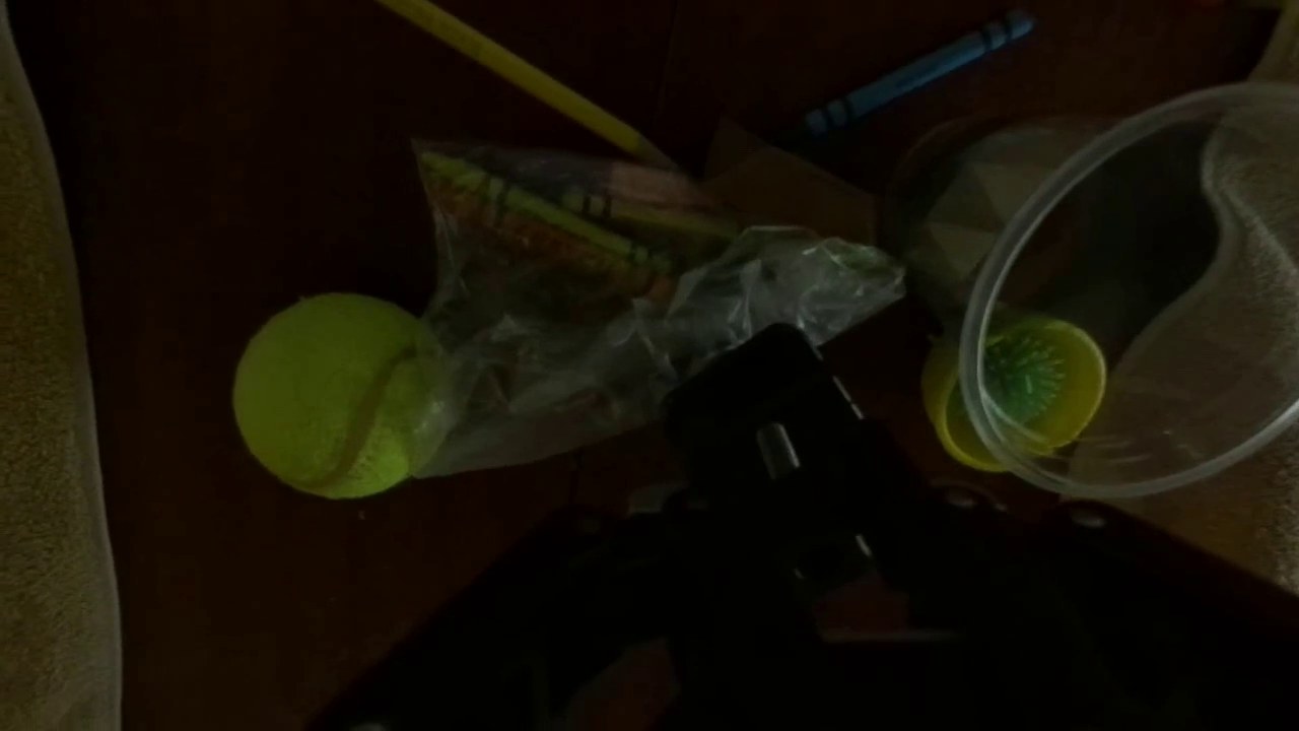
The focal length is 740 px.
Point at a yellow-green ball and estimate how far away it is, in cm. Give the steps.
Pixel: (325, 397)
Edge pixels: (313, 494), (360, 294)
Span in pixels = √((360 - 313)² + (494 - 294)²) = 205 px
Physical span ≈ 6.0 cm
Distance = focal length × physical span / span in pixels = 740 × 6.0 / 205 = 21.7 cm
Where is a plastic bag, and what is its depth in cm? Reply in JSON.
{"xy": [529, 375], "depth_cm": 21.1}
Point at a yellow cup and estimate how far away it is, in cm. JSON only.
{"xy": [1085, 381], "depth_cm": 25.8}
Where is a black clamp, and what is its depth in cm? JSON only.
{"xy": [775, 406], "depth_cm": 18.8}
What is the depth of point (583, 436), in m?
0.219
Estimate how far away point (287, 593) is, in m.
0.315
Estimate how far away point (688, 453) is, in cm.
15.3
